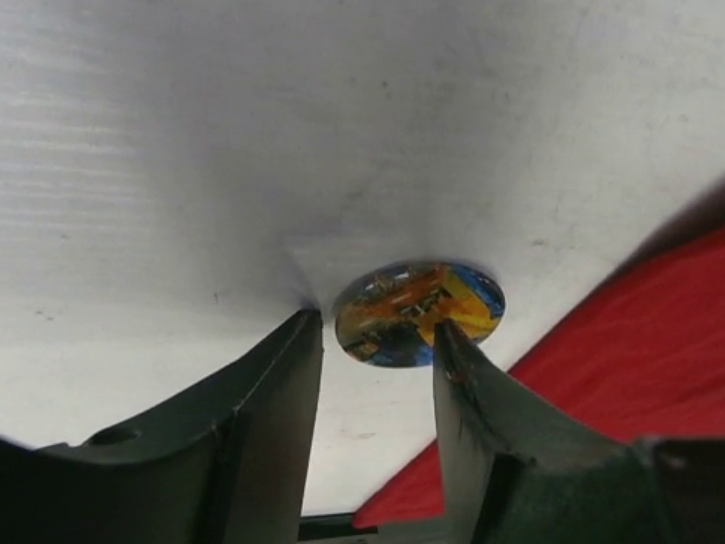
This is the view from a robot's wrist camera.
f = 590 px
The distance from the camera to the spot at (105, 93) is 8.7 cm.
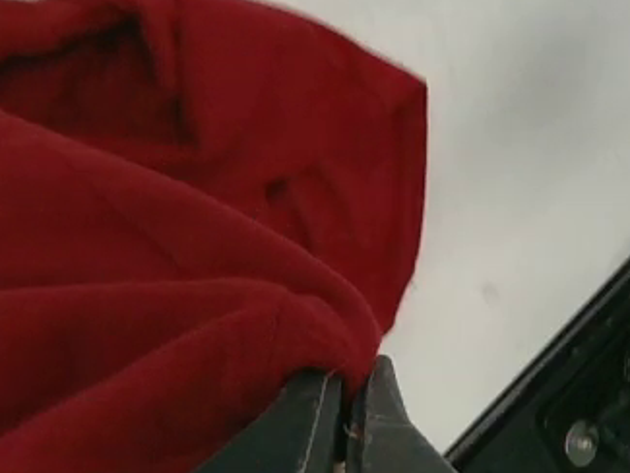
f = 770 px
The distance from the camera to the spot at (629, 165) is 51.4 cm.
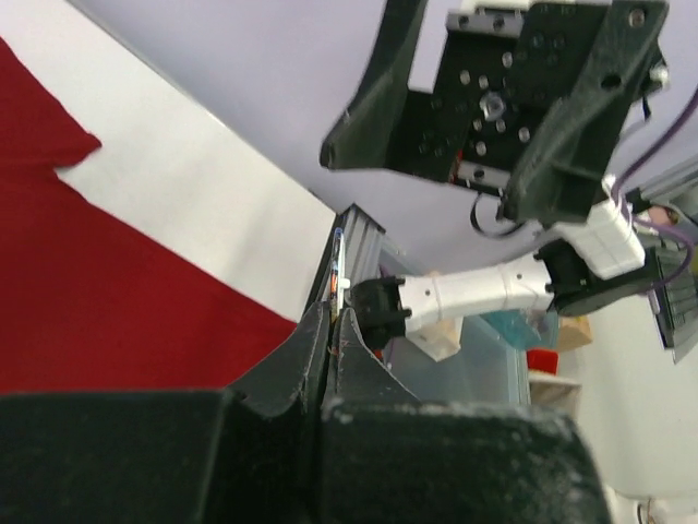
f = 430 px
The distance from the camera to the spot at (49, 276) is 44.6 cm.
